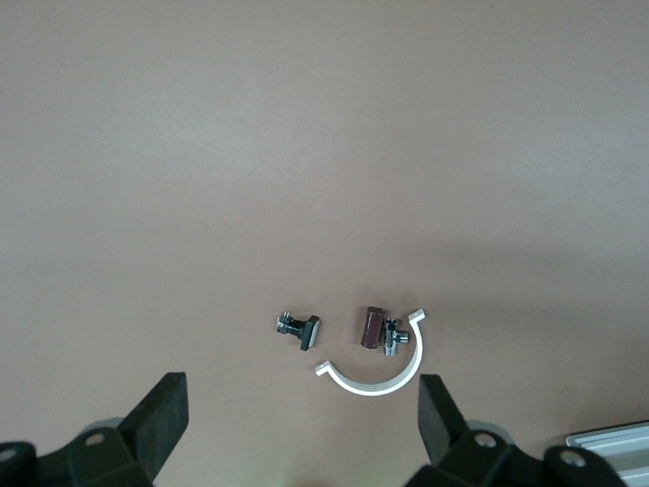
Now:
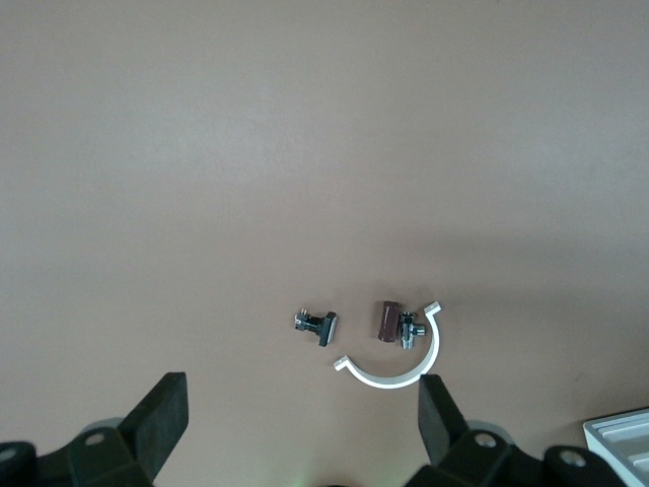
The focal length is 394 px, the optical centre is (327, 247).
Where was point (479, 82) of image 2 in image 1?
[470, 88]
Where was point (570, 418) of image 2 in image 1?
[553, 432]
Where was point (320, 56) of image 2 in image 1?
[311, 56]
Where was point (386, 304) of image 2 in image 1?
[370, 310]
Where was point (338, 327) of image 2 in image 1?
[320, 331]
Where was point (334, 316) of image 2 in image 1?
[316, 320]
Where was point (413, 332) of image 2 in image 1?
[396, 339]
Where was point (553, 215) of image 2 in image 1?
[541, 225]
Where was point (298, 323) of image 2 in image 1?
[280, 326]
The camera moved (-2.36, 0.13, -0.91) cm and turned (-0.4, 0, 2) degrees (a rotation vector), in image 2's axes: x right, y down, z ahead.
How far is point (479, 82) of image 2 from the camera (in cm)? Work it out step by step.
In image 1: (470, 88)
Lens distortion: small
Corrected for the turn = (470, 88) rotated by (0.4, 0, -2) degrees = (465, 80)
Shift in x = 465 − 479 = -14 px
Pixels from centre = 465 − 327 = 138 px
Depth = (focal length × move right − pixels from centre × move ahead) ÷ shift = (394 × (-2.36) − 138 × (-0.91)) ÷ (-14) = (-929.84 − (-125.58)) ÷ (-14) = -804.26 ÷ (-14) = 57.4 cm
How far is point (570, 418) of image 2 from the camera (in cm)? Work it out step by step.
In image 1: (553, 432)
Lens distortion: small
Corrected for the turn = (553, 432) rotated by (0.4, 0, -2) degrees = (559, 421)
Shift in x = 559 − 570 = -11 px
Pixels from centre = 559 − 327 = 232 px
Depth = (focal length × move right − pixels from centre × move ahead) ÷ shift = (394 × (-2.36) − 232 × (-0.91)) ÷ (-11) = (-929.84 − (-211.12)) ÷ (-11) = -718.72 ÷ (-11) = 65.3 cm
